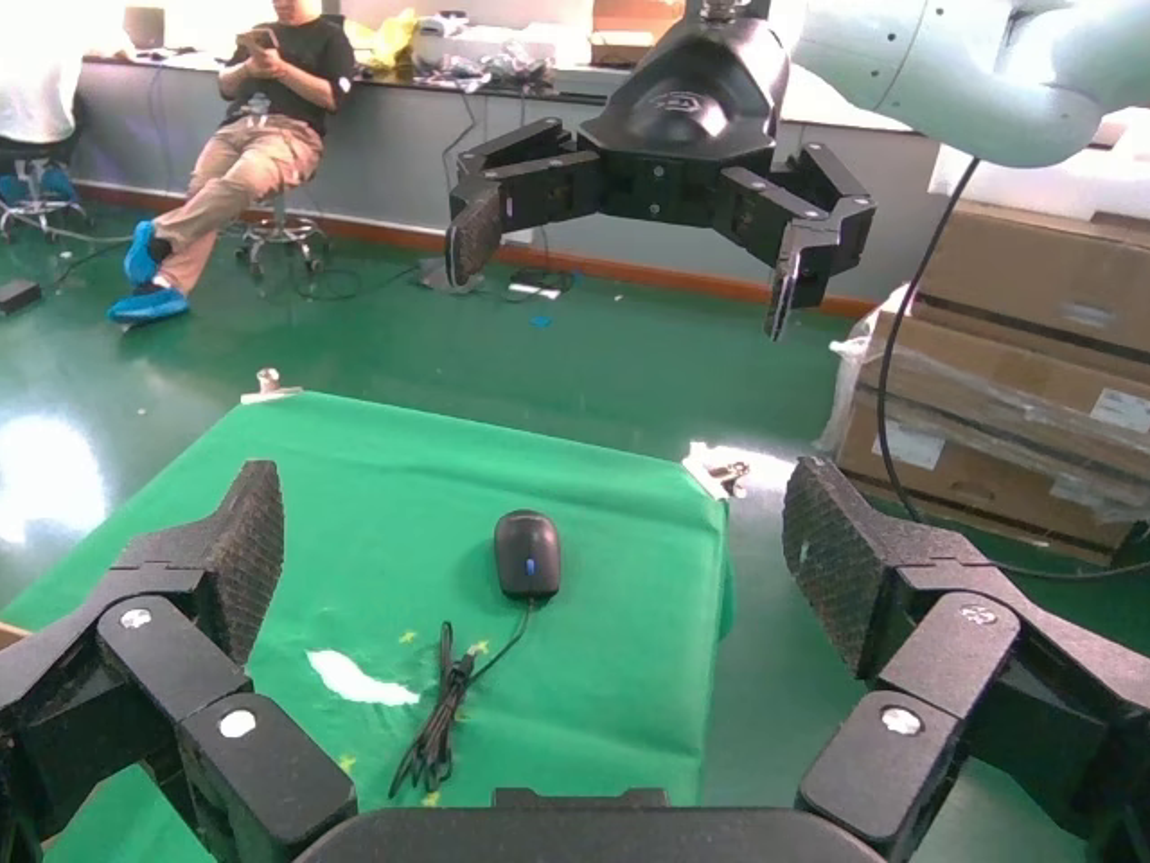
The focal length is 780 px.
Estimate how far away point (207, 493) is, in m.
0.81
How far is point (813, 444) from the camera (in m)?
2.32
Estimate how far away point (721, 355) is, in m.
2.83
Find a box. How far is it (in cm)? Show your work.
Pixel: (1105, 295)
Edge pixels: (1078, 362), (1115, 225)
Apparent size = sqrt((1115 - 1078)**2 + (362 - 225)**2) = 142 px
Physical size ~ 27.7 cm
Depth = focal length * physical size / apparent size = 780 * 27.7 / 142 = 152.2 cm
